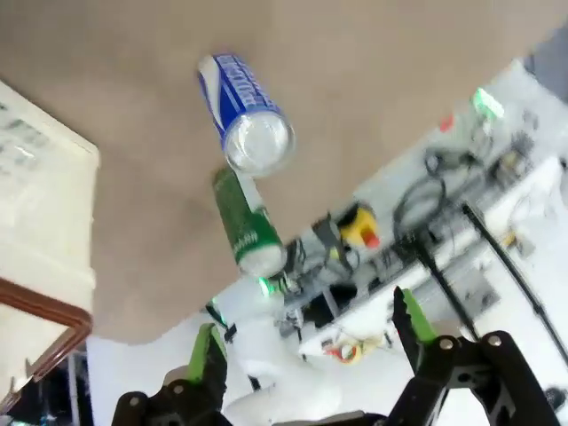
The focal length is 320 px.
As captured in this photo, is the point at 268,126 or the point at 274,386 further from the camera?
the point at 274,386

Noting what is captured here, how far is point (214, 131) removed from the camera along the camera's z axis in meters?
0.344

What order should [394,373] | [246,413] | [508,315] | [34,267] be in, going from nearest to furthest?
[34,267] < [246,413] < [508,315] < [394,373]

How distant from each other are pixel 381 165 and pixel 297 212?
0.151 metres

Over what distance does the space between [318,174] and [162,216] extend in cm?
22.3

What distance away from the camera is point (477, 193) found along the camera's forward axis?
3.024 feet

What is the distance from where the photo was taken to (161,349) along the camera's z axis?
4.210ft

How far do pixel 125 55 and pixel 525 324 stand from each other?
1628 mm

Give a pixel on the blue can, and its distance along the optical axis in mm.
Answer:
[244, 110], 198 mm

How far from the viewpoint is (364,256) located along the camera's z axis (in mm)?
976

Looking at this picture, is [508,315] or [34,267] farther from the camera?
[508,315]

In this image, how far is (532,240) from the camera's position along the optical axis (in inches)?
45.64

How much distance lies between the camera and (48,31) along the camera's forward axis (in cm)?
19.2

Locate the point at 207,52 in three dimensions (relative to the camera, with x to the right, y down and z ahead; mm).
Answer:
(-74, -159, 274)

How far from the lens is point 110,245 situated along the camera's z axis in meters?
0.409

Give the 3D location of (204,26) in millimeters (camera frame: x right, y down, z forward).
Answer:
(-74, -177, 253)

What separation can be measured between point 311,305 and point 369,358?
25.04 inches

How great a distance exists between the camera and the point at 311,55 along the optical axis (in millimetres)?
313
